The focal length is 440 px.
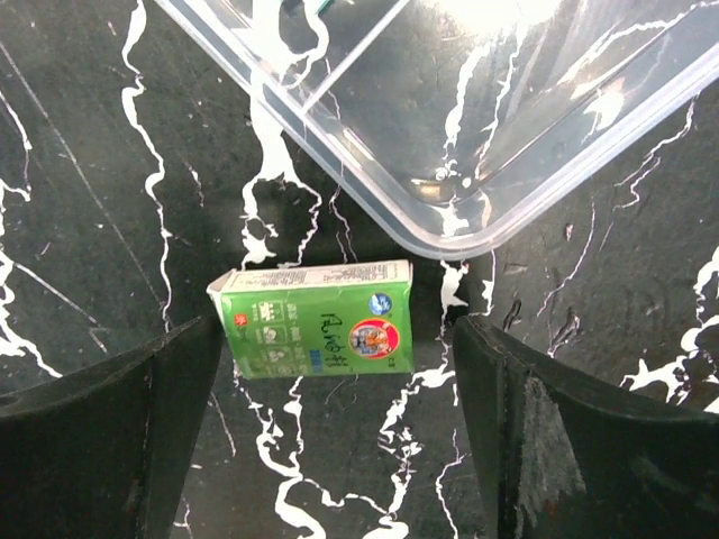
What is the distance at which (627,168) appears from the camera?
0.129 m

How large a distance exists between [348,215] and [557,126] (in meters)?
0.065

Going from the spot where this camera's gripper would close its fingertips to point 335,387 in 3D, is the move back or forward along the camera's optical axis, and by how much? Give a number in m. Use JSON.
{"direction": "forward", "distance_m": 0.020}

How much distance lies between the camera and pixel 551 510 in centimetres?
8.1

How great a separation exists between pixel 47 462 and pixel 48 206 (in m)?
0.100

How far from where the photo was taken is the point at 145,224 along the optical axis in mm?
138

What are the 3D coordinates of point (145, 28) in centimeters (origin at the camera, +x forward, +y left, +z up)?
(11.3, 5.5, 6.3)

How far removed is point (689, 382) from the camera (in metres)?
0.167

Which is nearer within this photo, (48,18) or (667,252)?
(48,18)

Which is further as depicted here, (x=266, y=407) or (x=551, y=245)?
(x=266, y=407)

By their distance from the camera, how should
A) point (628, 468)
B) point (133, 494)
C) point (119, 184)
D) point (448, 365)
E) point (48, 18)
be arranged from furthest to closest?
point (448, 365) > point (119, 184) > point (48, 18) > point (133, 494) > point (628, 468)

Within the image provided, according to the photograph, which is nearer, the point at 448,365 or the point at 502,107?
the point at 502,107

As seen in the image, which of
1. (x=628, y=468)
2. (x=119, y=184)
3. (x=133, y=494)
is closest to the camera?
(x=628, y=468)

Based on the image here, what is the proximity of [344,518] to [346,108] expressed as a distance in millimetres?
183

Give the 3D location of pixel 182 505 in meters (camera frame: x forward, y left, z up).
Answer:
(0.205, 0.083, -0.109)

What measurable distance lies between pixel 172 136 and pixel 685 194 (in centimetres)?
15.3

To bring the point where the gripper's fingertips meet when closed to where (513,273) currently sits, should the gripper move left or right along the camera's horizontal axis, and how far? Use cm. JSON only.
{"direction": "right", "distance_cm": 5.9}

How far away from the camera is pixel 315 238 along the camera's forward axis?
0.460 ft

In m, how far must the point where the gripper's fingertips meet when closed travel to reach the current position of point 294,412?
0.050

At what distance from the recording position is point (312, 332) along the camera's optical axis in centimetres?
13.0

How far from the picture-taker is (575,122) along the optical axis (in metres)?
0.122

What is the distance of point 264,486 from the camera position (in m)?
0.197

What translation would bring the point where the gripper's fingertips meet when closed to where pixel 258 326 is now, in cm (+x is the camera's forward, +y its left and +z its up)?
(-2.0, 2.2, 0.1)

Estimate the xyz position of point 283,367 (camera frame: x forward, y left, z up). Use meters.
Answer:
(0.138, 0.024, -0.029)

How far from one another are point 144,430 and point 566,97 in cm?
13.4

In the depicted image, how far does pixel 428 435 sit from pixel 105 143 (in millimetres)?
155

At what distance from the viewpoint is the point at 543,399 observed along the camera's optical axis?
0.083 m
